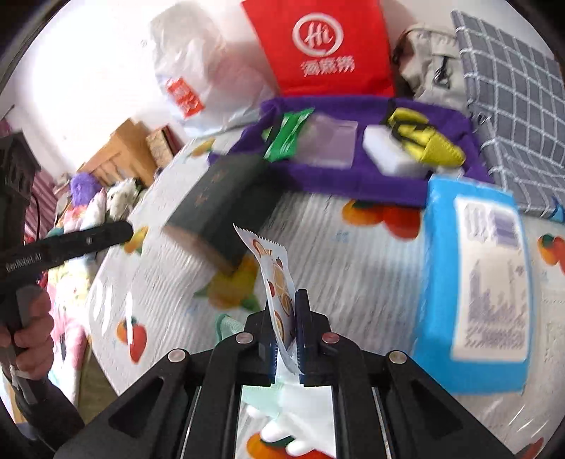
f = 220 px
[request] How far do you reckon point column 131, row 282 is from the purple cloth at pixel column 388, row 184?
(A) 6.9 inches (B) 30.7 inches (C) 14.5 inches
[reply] (C)
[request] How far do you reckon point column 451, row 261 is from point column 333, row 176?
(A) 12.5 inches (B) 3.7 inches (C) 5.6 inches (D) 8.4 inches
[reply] (C)
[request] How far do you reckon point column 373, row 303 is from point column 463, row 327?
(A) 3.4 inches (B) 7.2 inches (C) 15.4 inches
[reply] (A)
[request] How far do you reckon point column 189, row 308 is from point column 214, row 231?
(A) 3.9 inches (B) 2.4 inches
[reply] (A)
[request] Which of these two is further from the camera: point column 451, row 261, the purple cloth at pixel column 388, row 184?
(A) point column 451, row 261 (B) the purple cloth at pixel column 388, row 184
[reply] (B)
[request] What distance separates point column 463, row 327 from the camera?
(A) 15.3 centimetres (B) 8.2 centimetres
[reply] (B)
